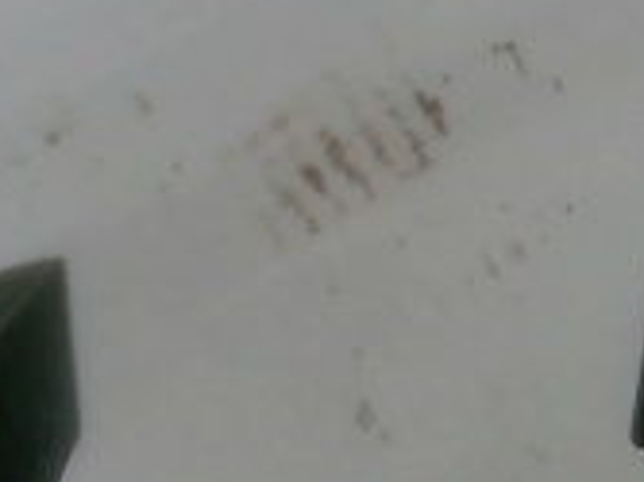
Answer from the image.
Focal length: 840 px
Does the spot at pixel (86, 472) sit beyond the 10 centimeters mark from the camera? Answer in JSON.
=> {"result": true}
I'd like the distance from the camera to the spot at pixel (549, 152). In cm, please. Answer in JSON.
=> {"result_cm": 29}
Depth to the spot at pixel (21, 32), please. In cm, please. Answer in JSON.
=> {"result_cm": 27}
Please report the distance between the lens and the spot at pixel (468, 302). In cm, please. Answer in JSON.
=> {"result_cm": 28}
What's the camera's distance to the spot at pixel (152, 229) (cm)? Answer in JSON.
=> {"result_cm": 27}
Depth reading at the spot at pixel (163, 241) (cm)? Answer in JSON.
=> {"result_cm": 27}
